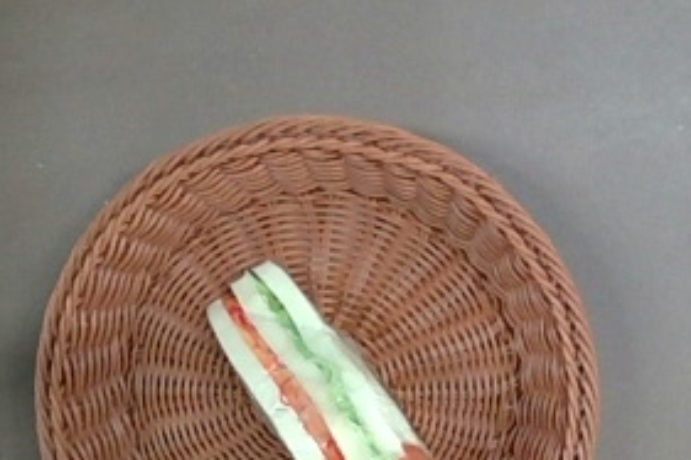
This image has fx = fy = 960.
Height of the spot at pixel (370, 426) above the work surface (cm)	10
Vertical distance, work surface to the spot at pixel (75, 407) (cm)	4
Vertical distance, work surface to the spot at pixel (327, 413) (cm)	10
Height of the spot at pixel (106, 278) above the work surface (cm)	4
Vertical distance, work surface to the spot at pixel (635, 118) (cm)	0
